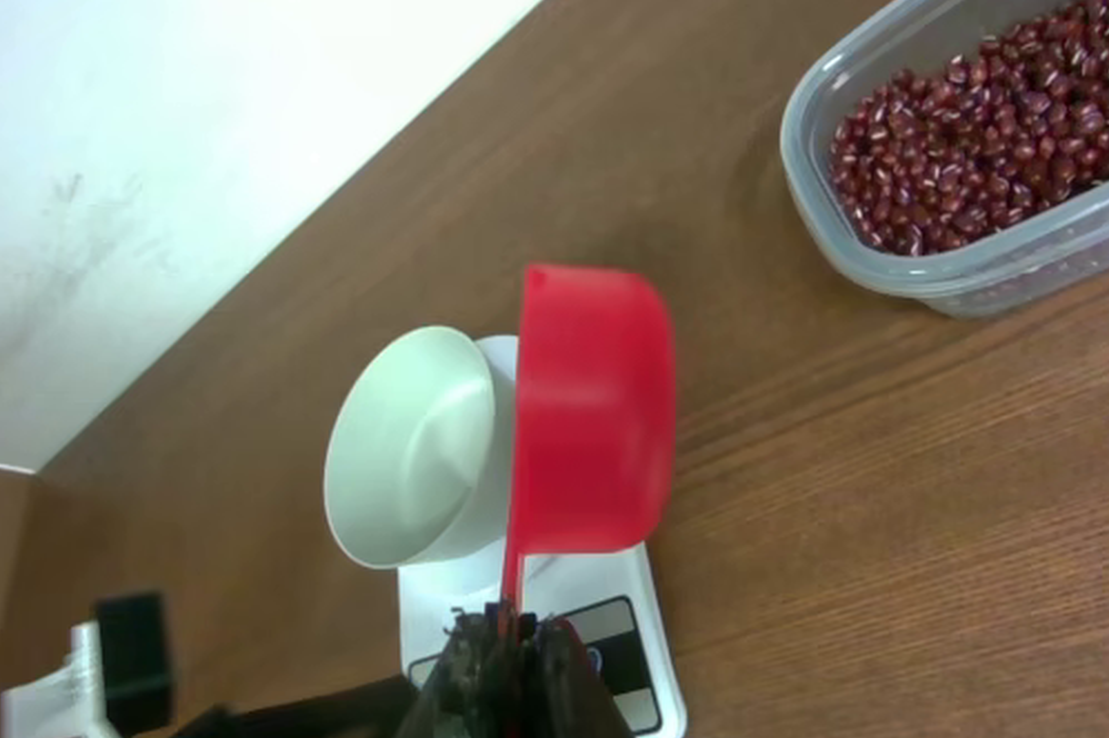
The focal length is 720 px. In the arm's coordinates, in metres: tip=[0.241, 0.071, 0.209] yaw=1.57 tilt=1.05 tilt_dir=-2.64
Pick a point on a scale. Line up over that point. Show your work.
Scale: pixel (594, 590)
Spot straight below the gripper: (935, 698)
Gap right in the image ≈ -0.125 m
Gap up in the image ≈ 0.047 m
Image right, in the arm's axes = (cos(yaw), sin(yaw)) = (cos(1.57), sin(1.57)) = (0.001, 1.000)
Image up, in the arm's axes = (-sin(yaw), cos(yaw)) = (-1.000, 0.001)
Move = gap right × image right + gap up × image up = -0.125 × (0.001, 1.000) + 0.047 × (-1.000, 0.001) = (-0.047, -0.125) m
Goal = tip + move = (0.241, 0.071) + (-0.047, -0.125) = (0.194, -0.054) m
Distance to move = √((-0.047)² + (-0.125)²) = 0.134 m
Lined up to begin with (within 0.02 m)? 0.134 ≥ 0.02, so no
